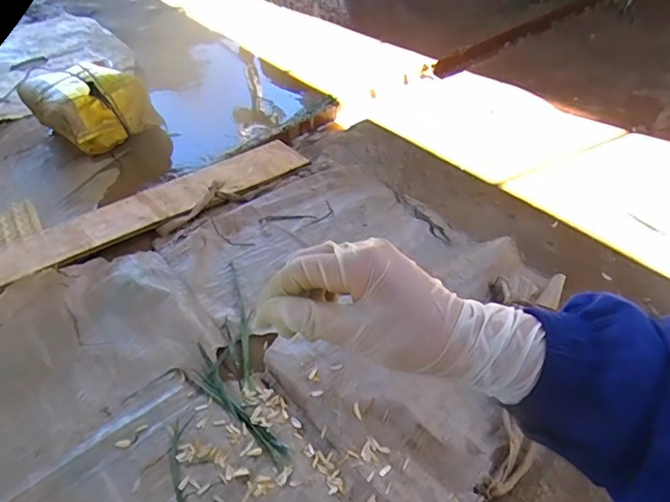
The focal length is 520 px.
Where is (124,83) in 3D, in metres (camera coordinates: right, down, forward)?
(-0.607, -0.484, 1.495)

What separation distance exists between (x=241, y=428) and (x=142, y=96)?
1107mm

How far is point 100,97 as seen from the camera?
4.762ft

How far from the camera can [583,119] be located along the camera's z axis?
149.6cm

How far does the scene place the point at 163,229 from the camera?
121.3 cm

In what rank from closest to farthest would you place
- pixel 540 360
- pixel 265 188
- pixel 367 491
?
1. pixel 540 360
2. pixel 367 491
3. pixel 265 188

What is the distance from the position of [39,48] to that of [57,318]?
1715 millimetres

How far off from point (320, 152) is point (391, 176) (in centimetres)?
22.6

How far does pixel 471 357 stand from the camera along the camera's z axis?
0.28 metres

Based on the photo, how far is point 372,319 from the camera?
27.7cm

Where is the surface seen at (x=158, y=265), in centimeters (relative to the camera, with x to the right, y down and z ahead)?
(-37.9, 3.2, 111.6)

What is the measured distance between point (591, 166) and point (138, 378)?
1135mm

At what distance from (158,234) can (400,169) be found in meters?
0.62

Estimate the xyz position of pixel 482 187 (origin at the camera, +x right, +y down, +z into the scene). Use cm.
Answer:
(35.2, -15.2, 125.0)

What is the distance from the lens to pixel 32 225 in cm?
124.2

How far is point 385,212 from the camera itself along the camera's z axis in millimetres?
1226

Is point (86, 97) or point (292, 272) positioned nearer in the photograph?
point (292, 272)

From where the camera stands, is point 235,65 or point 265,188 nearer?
point 265,188

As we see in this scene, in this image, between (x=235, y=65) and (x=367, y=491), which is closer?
(x=367, y=491)

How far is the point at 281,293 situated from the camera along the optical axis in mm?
291

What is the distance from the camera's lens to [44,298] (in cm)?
102.4

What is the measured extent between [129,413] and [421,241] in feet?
2.18

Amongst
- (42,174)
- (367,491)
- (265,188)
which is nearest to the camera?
(367,491)
